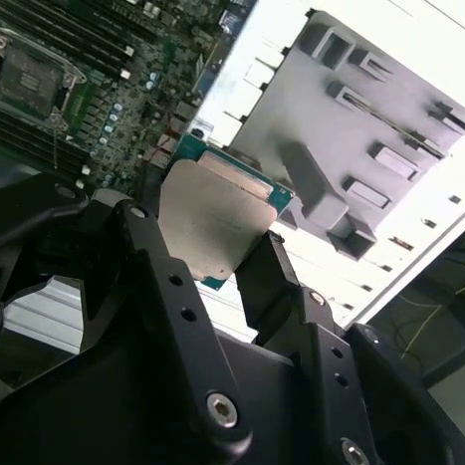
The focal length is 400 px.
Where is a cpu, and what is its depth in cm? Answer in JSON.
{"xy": [213, 221], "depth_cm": 14.2}
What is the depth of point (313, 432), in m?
0.071
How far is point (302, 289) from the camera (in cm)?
11.9
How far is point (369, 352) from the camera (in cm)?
10.4
